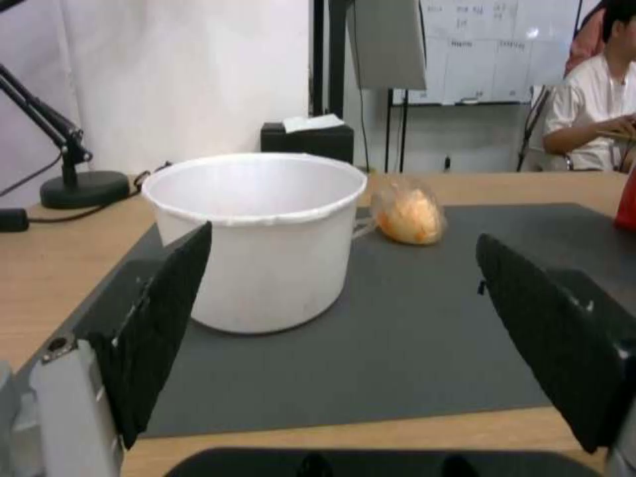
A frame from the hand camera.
1. Give me the depth of point (423,223). I need it in centimetres.
44.0 cm
2. How far does the camera sit from point (130,107) in centimetres?
74.3 cm
3. Need the farther of point (615,22) and point (334,128) from the camera.
point (615,22)
4. Is the gap between the camera and point (191,395) smaller than 38 cm? Answer yes or no.
yes
5. Order point (428,30) and point (550,437) by distance to the camera: which is closest?
point (550,437)
